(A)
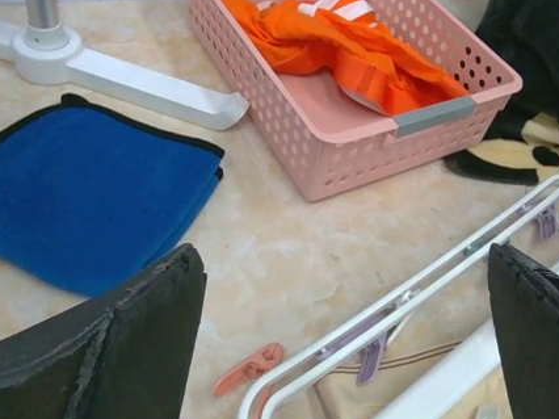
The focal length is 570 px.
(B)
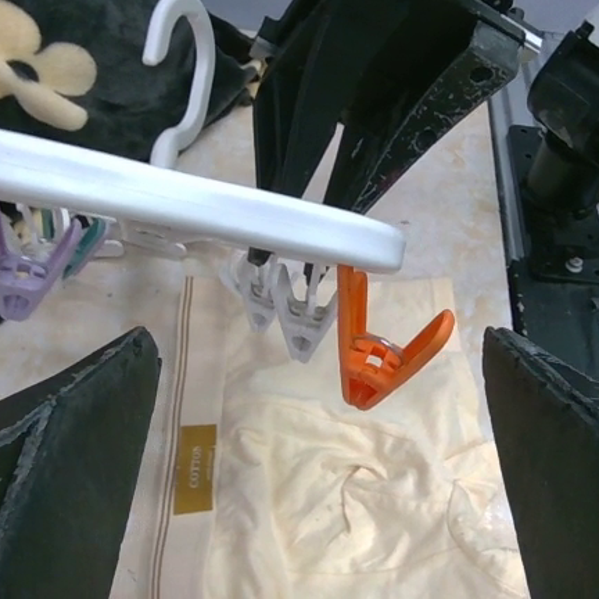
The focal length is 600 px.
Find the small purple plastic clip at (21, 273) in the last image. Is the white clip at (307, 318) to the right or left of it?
Right.

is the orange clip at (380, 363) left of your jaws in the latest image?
Nope.

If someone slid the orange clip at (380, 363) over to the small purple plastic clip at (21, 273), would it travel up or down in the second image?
Up.

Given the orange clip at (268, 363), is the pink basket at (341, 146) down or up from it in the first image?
Up.

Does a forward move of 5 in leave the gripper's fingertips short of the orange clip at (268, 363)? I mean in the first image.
Nope.

